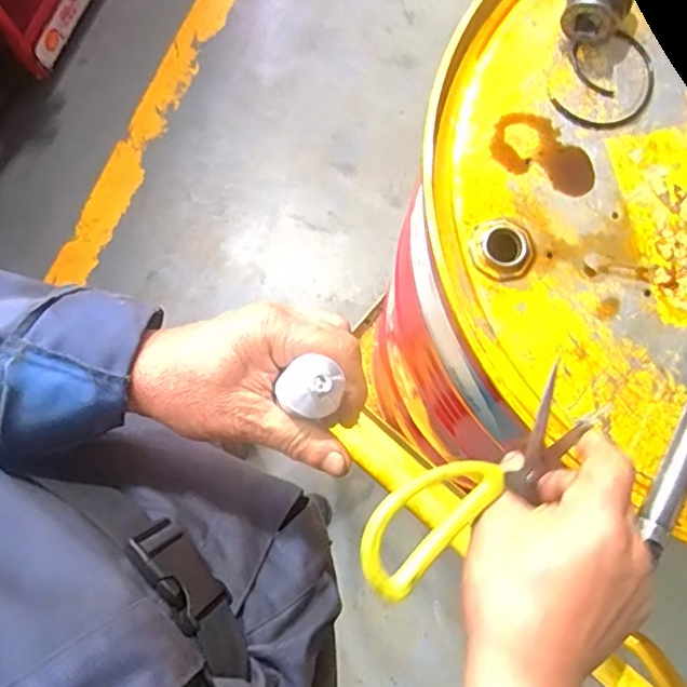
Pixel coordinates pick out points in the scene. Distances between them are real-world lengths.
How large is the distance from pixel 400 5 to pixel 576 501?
1753mm

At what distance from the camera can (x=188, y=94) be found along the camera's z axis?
1503 mm

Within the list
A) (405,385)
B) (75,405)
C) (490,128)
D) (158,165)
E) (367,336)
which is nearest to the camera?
(75,405)

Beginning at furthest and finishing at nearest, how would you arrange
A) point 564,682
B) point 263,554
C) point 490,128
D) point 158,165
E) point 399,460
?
point 158,165 > point 399,460 > point 490,128 > point 263,554 > point 564,682

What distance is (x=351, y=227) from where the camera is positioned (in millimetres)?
1410

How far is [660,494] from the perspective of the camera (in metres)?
0.389

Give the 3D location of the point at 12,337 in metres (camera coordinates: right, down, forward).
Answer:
(-0.165, -0.003, 0.297)

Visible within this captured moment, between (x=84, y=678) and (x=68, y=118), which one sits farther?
(x=68, y=118)

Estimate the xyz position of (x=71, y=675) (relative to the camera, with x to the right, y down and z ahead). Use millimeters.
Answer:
(-94, 115, 207)

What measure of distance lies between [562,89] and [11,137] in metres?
1.418

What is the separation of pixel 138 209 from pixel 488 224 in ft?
3.856

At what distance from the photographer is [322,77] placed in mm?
1531

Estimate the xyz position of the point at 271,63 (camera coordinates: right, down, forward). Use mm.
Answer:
(-186, -726, 1545)

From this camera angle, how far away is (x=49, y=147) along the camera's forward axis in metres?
1.483

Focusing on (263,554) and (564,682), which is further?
(263,554)

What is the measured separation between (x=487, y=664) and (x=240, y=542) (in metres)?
0.158

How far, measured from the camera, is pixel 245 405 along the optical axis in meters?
0.304

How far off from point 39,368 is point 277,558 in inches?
7.03

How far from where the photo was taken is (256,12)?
155.5cm

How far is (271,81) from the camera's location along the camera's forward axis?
1.536m

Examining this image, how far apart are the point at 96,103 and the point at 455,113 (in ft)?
4.344

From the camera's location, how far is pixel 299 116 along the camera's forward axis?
1504 mm

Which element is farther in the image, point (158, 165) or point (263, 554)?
point (158, 165)
